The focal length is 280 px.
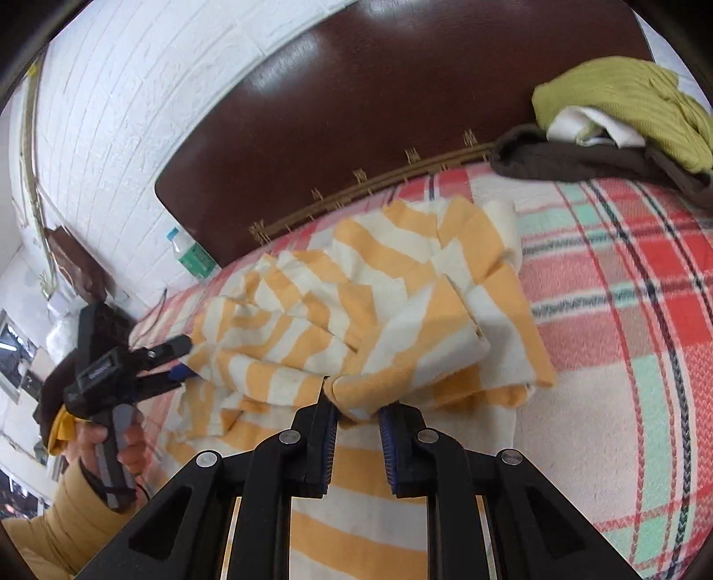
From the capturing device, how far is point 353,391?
0.102m

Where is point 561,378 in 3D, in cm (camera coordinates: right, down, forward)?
(11.2, 3.7, 11.6)

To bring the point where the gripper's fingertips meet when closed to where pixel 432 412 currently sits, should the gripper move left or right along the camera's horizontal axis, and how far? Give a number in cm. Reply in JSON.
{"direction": "right", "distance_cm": 4.1}

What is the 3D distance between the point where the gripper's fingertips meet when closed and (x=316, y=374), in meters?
0.074

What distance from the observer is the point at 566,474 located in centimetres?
8.6

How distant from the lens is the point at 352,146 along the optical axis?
0.306 metres

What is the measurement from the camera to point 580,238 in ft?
0.481

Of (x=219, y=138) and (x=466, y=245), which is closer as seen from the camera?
(x=466, y=245)

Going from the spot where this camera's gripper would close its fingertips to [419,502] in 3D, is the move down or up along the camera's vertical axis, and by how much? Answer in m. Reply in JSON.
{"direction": "down", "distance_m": 0.065}

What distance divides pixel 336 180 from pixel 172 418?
1.337ft

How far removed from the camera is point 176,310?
24.06 inches

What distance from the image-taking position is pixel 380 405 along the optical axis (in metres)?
0.102

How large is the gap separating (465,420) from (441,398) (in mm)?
22

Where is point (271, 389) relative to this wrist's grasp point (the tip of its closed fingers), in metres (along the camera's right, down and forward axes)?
(-0.065, 0.024, 0.069)

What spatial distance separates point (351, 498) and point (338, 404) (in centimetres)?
8.3

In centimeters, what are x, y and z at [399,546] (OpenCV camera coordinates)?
(2.3, 12.4, 10.5)

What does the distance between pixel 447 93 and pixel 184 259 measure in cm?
60.9

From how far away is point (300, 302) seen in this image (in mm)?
267

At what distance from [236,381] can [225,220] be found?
1.225ft

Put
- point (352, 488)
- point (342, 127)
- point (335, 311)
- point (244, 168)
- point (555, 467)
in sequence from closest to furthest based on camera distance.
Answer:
point (555, 467)
point (352, 488)
point (335, 311)
point (342, 127)
point (244, 168)

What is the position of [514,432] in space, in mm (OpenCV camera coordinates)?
(82, 64, 116)

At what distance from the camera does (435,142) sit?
0.273m

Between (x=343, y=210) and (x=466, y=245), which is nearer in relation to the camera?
(x=466, y=245)

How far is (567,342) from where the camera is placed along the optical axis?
0.407ft

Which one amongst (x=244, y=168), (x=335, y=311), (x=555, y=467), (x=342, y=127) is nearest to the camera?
(x=555, y=467)

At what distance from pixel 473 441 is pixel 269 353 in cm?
18.0

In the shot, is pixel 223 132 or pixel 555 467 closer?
pixel 555 467
